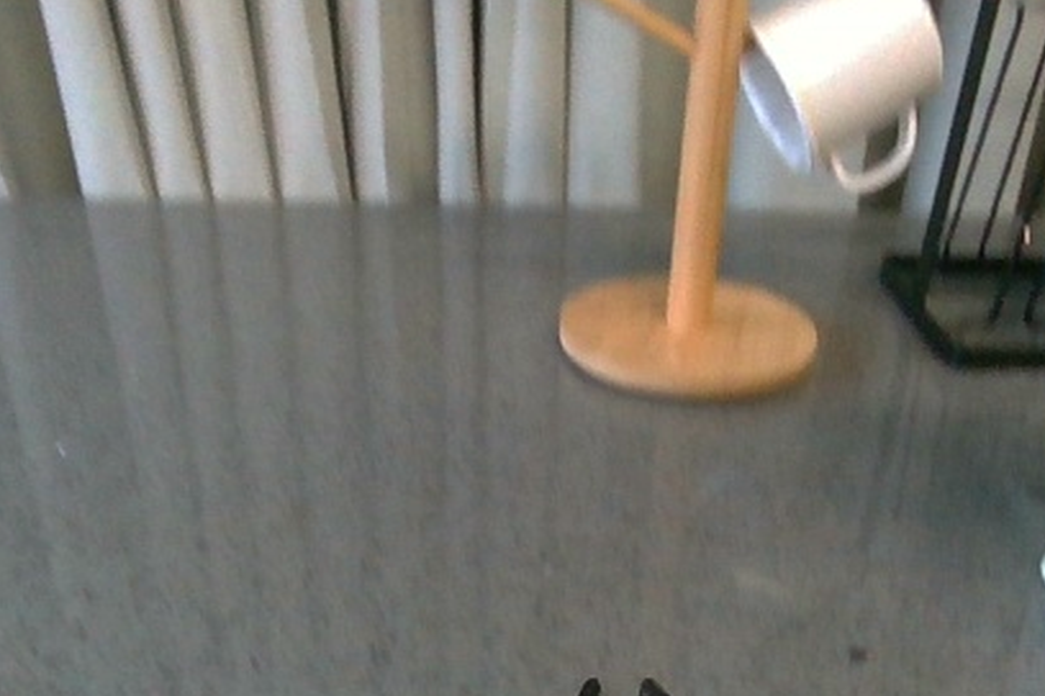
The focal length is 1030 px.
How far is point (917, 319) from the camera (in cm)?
53.9
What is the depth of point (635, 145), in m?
0.69
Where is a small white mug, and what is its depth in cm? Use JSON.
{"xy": [843, 60], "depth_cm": 42.0}
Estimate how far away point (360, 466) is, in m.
0.41
